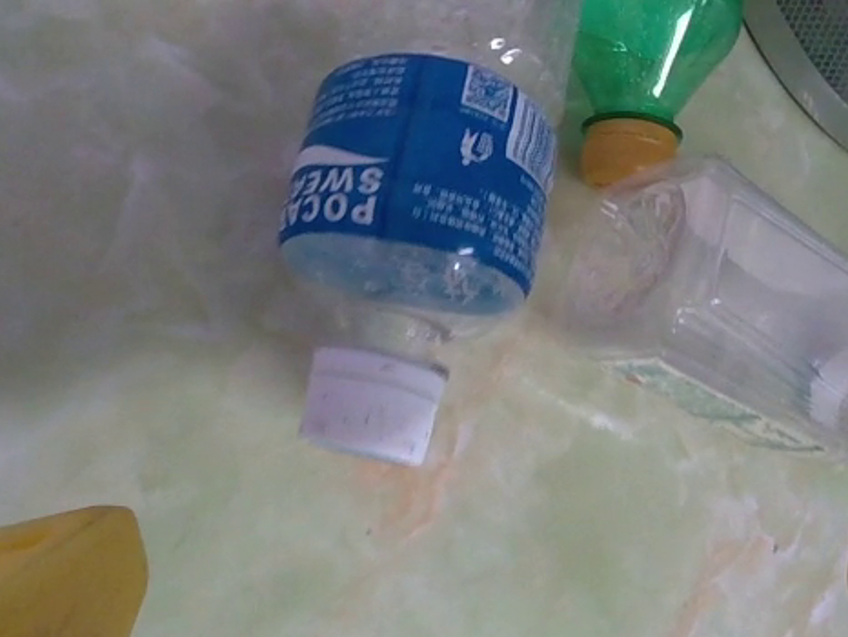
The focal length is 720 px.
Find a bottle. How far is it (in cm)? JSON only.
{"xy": [412, 217], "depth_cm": 14.9}
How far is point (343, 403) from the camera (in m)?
0.154
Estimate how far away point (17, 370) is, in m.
0.165
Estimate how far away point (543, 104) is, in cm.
17.3
